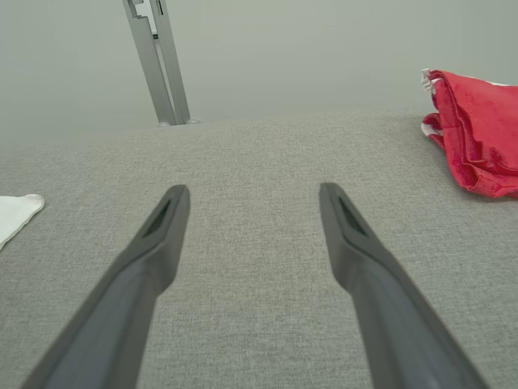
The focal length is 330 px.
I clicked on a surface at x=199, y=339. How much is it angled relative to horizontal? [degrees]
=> 0°.
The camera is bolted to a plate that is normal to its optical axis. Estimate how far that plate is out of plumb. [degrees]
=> 40°.
